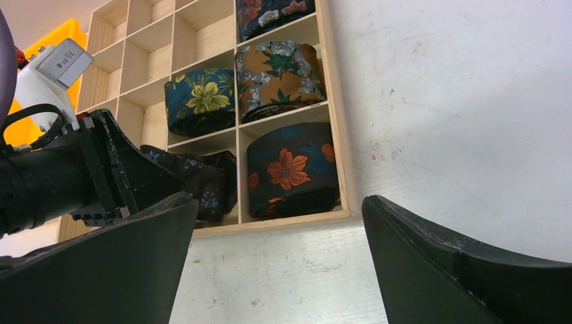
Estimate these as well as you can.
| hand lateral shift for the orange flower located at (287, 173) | Right: 0.6 cm. |
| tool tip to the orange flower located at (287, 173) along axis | 8.2 cm. |
